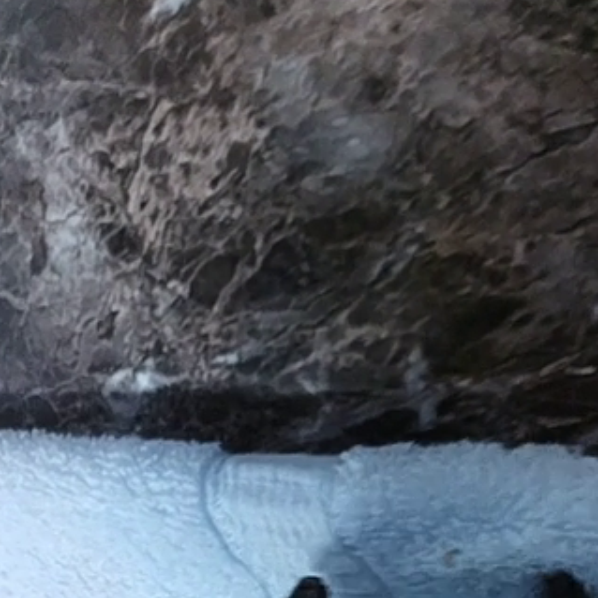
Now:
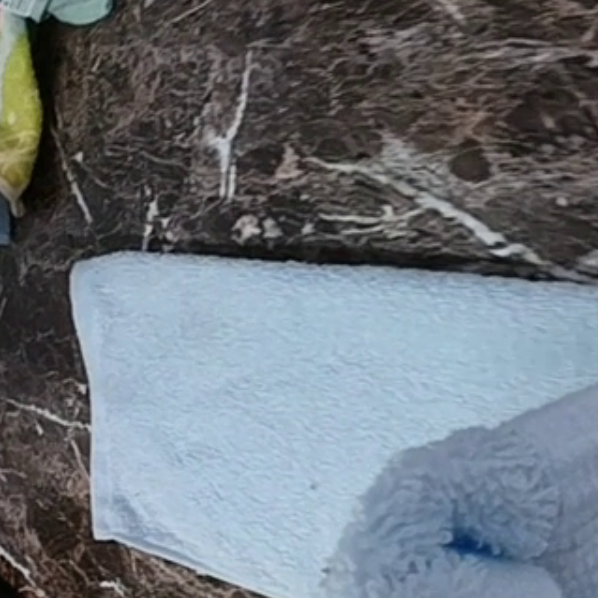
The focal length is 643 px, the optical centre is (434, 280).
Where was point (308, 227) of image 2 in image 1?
out of view
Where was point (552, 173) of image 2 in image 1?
out of view
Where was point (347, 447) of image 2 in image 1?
out of view
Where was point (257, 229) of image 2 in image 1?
out of view
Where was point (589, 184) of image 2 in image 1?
out of view
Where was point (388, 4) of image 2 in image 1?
out of view
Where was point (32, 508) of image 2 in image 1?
out of view
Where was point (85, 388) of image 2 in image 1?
out of view
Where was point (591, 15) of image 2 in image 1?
out of view
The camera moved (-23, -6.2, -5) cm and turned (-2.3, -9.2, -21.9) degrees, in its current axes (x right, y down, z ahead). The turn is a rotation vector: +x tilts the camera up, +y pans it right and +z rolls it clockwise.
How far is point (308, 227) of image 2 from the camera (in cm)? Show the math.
Match in image 1: out of view, so can't triangulate
Depth ≈ 27.2 cm
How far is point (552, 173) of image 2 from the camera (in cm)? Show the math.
Match in image 1: out of view, so can't triangulate
Depth ≈ 22.7 cm
